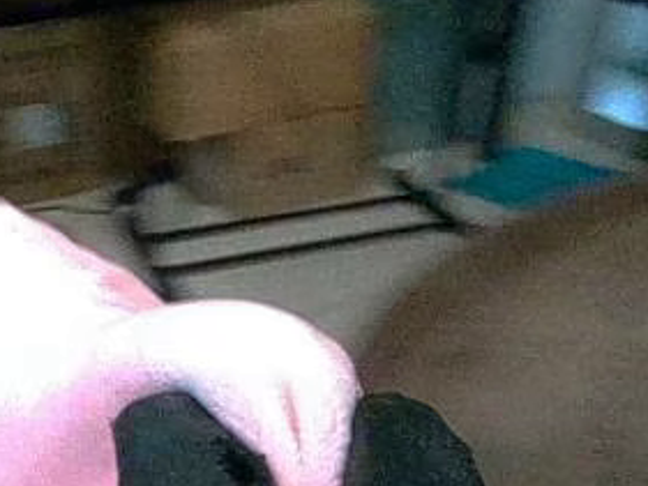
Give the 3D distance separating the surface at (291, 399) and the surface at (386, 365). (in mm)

605 mm

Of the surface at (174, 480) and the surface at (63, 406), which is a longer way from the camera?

The surface at (63, 406)

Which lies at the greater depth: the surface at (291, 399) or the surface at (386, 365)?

The surface at (386, 365)

